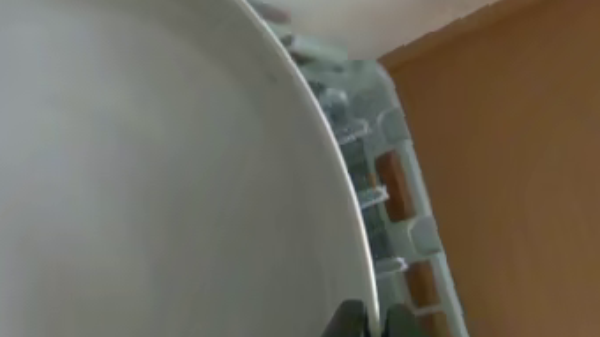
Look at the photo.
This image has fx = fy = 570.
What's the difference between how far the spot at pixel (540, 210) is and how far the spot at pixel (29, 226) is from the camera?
39.9 centimetres
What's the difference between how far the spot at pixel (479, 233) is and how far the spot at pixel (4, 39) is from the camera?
43.9 centimetres
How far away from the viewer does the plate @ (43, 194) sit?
15.5 centimetres
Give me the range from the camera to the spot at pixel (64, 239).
15.5 centimetres
